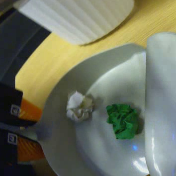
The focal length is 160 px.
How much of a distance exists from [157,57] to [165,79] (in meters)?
0.024

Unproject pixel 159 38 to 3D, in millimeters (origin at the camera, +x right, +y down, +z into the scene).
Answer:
(59, -52, 125)

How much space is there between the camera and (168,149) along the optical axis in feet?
0.310

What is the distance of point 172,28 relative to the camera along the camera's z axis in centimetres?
21.8

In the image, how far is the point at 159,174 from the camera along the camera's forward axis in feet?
0.303

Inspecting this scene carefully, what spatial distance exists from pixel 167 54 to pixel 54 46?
45.4cm

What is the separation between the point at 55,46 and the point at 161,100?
46.5 cm

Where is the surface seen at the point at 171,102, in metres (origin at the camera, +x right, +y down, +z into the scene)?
(0.061, 0.012, 0.103)

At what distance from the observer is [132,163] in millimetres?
168

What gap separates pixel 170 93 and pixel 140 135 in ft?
0.315

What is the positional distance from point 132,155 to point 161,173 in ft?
0.277

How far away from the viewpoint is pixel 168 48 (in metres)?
0.118

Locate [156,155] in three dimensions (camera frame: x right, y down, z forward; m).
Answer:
(0.046, 0.056, 0.097)

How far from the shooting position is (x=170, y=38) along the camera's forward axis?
121 mm

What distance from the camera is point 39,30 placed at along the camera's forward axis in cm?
87.8

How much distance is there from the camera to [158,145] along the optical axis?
3.89 inches

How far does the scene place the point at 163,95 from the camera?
108 millimetres
